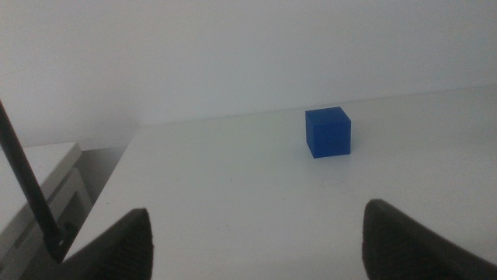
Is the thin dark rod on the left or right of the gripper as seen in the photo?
left
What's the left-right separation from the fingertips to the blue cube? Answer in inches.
4.0 to the right
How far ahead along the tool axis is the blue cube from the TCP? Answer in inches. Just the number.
13.1
